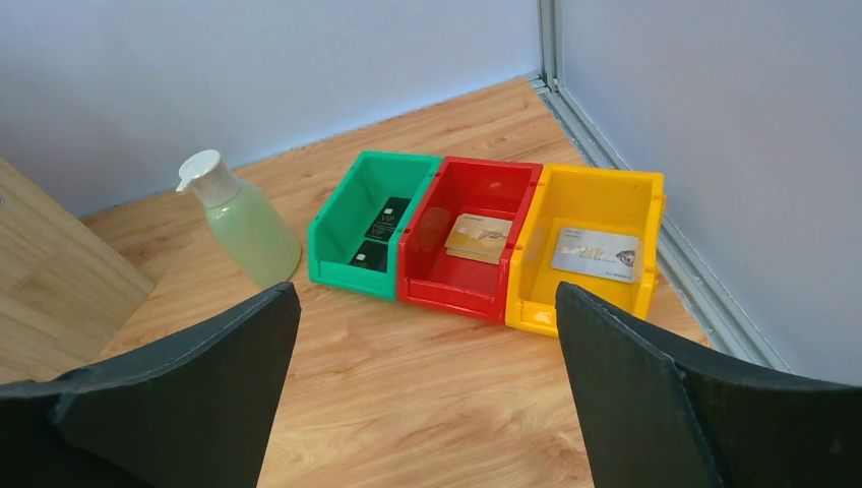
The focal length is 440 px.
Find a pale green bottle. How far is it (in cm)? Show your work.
Location: (239, 218)
Edge pixels: (188, 158), (291, 276)
Span in the image = √((291 − 188)² + (276 − 158)²) = 157 px
True span ≈ 18.5 cm
Depth = focal length × true span ÷ span in the image = 440 × 18.5 ÷ 157 = 51.8 cm
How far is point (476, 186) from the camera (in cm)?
53.1
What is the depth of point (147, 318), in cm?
58.8
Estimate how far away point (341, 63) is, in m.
0.71
